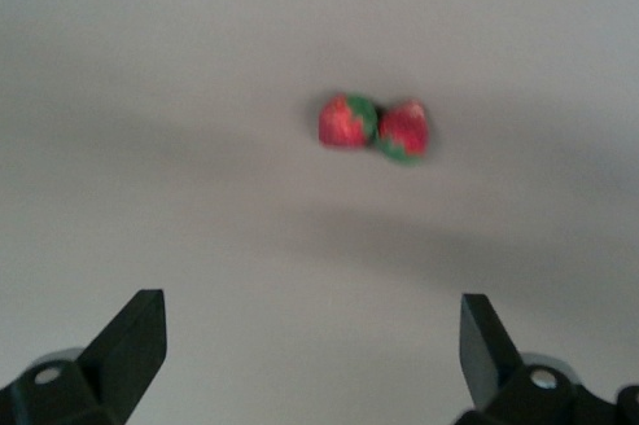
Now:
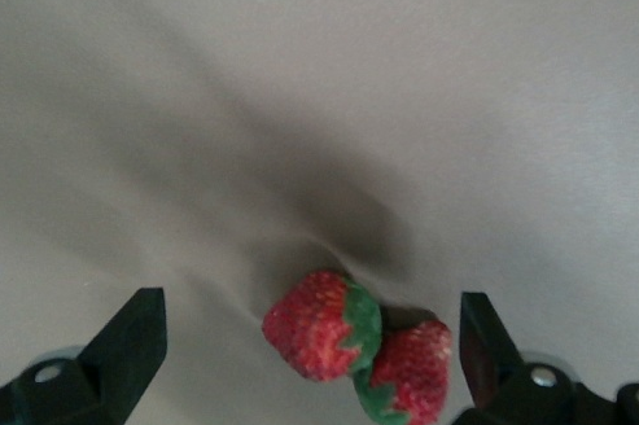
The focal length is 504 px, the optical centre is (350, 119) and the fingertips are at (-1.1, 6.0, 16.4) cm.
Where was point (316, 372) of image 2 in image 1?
[346, 142]
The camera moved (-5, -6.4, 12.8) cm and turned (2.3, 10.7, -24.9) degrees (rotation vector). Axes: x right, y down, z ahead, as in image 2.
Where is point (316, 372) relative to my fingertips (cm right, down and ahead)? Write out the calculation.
In image 1: (346, 142)
Lens distortion: small
Corrected for the turn = (346, 142) rotated by (-2.3, -10.7, 24.9) degrees = (239, 138)
Shift in y = 138 - 372 = -234 px
Pixels from centre = 138 - 119 = 19 px
Depth = (focal length * move down - pixels from centre * move ahead) / shift = (504 * (-6.4) - 19 * 12.8) / (-234) = (-3225.6 - 243.2) / (-234) = -3468.8 / (-234) = 14.8 cm
Right of the camera = (x - centre x) * depth / focal length = (316 - 350) * 14.8 / 504 = -1.0 cm
Down from the camera = (y - centre y) * depth / focal length = (372 - 119) * 14.8 / 504 = 7.4 cm
Offset = (right, down, depth) - fingertips = (-1.0, 7.4, 14.8) - (-1.1, 6.0, 16.4) = (0.1, 1.4, -1.6) cm
Between the fingers? maybe
